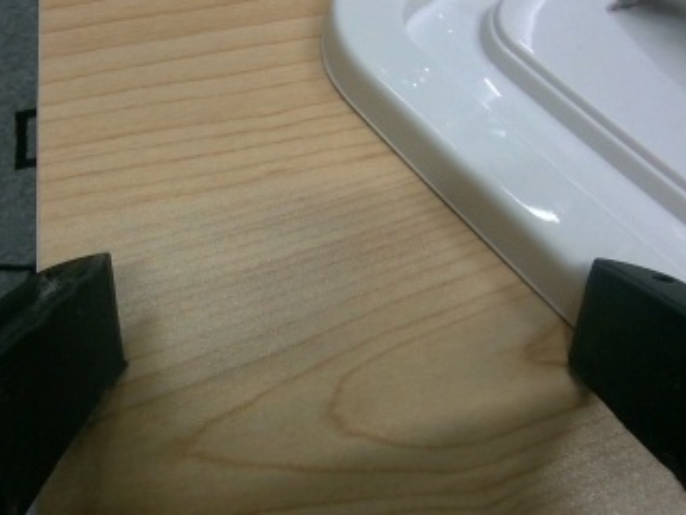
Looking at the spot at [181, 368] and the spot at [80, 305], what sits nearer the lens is the spot at [80, 305].
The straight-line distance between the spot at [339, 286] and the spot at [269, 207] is 1 in.
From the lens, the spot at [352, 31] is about 5 in away.
